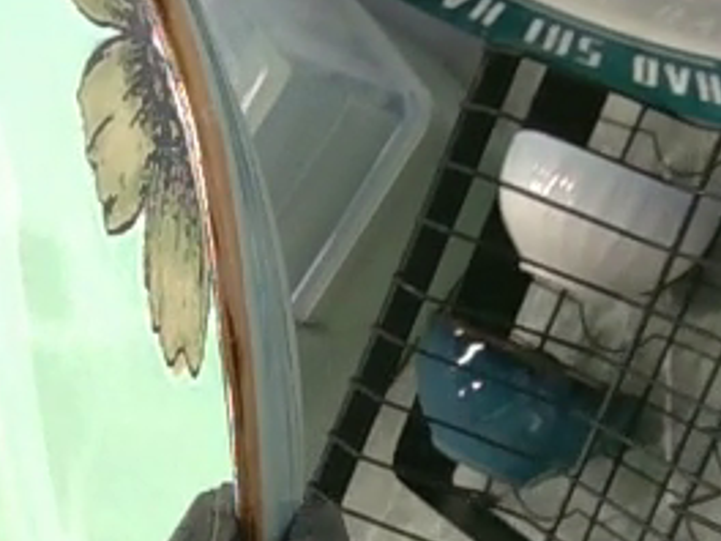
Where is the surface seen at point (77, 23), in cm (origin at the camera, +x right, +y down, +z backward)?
(-4.9, -4.3, -20.8)

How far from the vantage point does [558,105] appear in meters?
0.717

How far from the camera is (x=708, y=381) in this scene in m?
0.618

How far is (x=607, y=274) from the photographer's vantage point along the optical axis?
0.622m

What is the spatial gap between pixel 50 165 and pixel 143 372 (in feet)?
0.154

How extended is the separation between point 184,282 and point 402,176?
56.8 centimetres

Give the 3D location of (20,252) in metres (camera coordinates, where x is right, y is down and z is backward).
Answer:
(-0.068, -0.003, -0.235)

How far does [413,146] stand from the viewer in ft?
2.433

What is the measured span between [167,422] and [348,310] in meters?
0.599

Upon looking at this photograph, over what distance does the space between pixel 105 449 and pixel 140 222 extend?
0.152 ft

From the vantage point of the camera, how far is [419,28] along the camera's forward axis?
0.898 meters

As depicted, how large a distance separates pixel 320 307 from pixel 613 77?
378 mm

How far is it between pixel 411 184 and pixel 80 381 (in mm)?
546

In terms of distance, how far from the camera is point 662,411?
646 millimetres

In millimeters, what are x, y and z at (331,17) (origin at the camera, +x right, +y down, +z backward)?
(-20, -164, -791)

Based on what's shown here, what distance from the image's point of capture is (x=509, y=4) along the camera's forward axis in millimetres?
427

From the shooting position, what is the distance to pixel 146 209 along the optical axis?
197 millimetres

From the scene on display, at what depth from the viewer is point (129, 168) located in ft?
0.656
